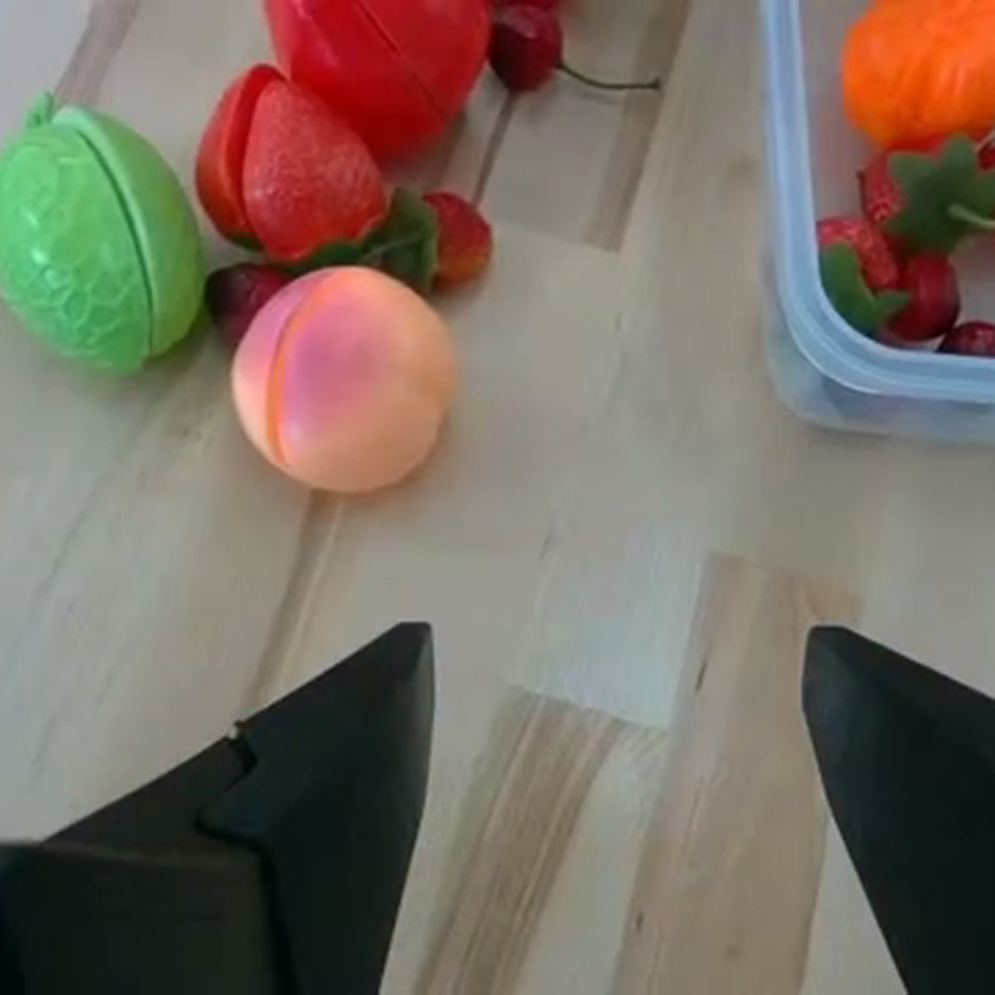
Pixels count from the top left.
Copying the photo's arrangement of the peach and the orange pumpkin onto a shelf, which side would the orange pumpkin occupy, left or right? Right.
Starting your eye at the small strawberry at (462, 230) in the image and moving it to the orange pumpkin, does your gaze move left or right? Right.
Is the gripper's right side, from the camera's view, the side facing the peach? No.
